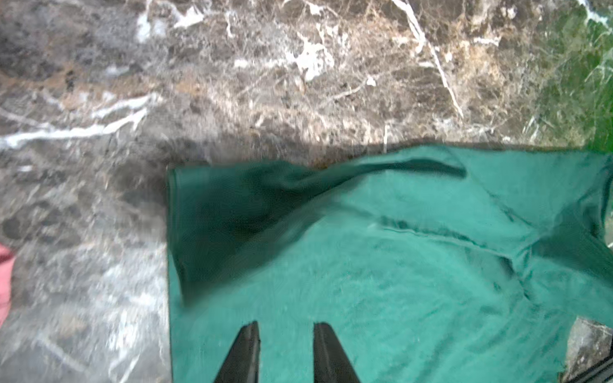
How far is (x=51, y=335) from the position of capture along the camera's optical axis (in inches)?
6.42

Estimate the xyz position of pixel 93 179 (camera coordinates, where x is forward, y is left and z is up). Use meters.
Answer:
(0.160, 0.131, 0.007)

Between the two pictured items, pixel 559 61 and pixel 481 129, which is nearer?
pixel 481 129

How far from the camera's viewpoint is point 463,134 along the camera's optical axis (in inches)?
12.38

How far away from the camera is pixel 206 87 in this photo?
18.2 centimetres

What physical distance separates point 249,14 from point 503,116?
31.3 cm

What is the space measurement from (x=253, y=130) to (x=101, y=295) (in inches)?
5.71

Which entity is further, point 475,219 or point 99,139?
point 475,219

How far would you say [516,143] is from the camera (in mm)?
363

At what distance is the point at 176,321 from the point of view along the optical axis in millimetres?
199

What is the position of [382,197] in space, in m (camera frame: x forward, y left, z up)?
(0.262, -0.068, -0.004)

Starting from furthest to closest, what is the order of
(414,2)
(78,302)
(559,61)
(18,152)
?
(559,61) > (414,2) > (78,302) > (18,152)

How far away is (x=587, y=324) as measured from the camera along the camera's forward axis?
55.0 centimetres

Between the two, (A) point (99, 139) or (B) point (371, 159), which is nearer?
(A) point (99, 139)

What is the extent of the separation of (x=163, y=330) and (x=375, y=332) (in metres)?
0.197

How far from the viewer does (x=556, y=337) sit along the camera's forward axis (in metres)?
0.488

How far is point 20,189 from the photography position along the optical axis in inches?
5.66

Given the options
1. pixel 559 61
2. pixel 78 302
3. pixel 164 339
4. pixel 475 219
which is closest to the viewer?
pixel 78 302

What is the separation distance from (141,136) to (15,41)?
0.247 feet

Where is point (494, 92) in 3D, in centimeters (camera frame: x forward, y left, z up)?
(32.9, -20.9, 10.5)

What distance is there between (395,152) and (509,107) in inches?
7.14

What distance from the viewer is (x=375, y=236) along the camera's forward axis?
0.266 metres

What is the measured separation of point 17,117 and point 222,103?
11.4 centimetres
